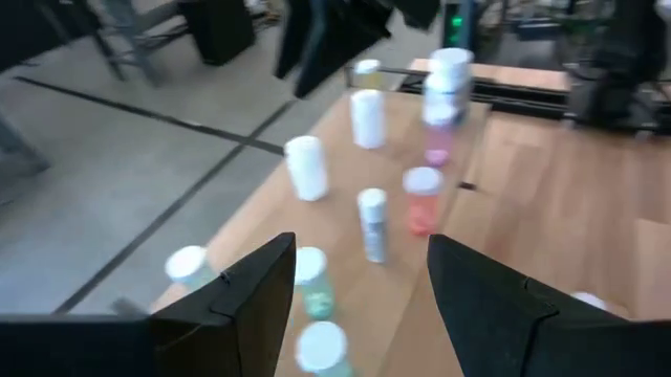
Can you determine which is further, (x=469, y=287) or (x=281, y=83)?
(x=281, y=83)

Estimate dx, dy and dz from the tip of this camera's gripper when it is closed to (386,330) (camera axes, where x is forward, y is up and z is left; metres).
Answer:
(0.133, -0.081, -0.025)

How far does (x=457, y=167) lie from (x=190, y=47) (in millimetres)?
3897

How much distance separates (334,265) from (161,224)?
68.62 inches

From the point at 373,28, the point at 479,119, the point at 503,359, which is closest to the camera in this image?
the point at 503,359

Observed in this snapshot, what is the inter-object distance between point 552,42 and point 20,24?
15.844 ft

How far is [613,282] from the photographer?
38.7 centimetres

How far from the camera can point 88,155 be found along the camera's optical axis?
2342 millimetres

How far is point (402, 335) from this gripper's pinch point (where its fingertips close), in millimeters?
157

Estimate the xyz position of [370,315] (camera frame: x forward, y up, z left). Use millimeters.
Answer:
(252, -92, -24)

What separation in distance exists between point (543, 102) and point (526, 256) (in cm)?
35.7

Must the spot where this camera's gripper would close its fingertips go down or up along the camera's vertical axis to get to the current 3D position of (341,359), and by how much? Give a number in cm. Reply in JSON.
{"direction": "down", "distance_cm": 7.0}

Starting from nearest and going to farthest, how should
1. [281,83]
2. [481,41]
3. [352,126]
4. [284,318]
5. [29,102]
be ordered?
1. [284,318]
2. [352,126]
3. [481,41]
4. [281,83]
5. [29,102]

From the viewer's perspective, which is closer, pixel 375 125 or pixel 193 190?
pixel 375 125

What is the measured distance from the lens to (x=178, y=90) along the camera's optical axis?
2.869 metres

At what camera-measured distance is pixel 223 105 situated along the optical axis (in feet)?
8.482

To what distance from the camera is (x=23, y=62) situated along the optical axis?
3499 millimetres

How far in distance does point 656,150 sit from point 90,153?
2.897m

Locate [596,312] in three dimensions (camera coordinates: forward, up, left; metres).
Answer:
(0.060, -0.022, -0.047)

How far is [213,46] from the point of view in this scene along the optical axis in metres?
2.963

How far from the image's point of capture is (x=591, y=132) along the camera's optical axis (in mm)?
571

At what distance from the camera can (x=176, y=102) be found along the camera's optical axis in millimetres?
2718

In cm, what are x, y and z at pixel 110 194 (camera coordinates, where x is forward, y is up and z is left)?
(200.9, -1.7, 135.6)

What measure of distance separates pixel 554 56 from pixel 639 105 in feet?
6.607

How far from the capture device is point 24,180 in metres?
2.237

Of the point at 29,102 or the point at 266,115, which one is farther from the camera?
the point at 29,102

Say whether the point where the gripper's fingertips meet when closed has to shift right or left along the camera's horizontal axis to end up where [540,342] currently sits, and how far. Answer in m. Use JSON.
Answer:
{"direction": "right", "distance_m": 0.025}
